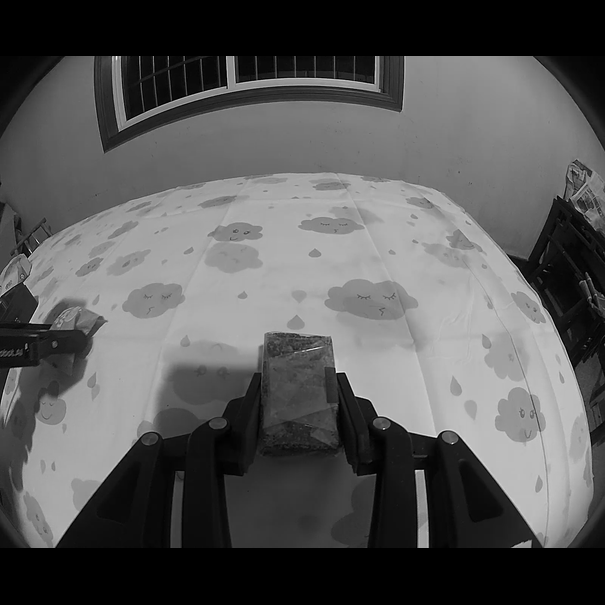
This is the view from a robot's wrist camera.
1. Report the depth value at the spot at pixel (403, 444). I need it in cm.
approx. 6.2 centimeters
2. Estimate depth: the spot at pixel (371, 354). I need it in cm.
approx. 14.1 centimeters
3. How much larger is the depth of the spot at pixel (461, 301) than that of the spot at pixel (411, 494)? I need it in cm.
approx. 12.9 centimeters
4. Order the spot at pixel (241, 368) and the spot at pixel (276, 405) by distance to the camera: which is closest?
the spot at pixel (276, 405)
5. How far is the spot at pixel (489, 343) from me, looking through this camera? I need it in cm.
approx. 14.1 centimeters
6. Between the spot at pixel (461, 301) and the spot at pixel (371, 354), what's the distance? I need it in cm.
approx. 11.1 centimeters
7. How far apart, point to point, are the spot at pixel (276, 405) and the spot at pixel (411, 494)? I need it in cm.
approx. 6.5 centimeters
